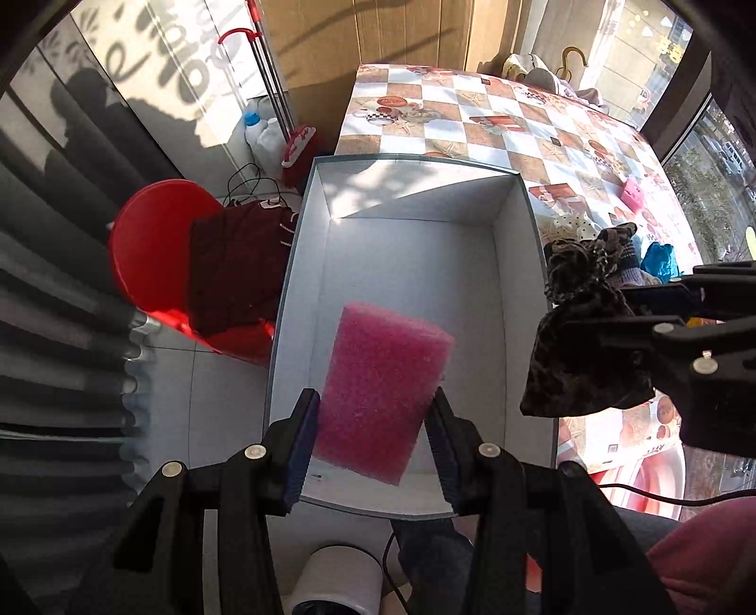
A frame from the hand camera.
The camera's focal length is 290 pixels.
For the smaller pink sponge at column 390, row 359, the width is 1.6 inches.
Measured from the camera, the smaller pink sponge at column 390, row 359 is 4.2 inches away.
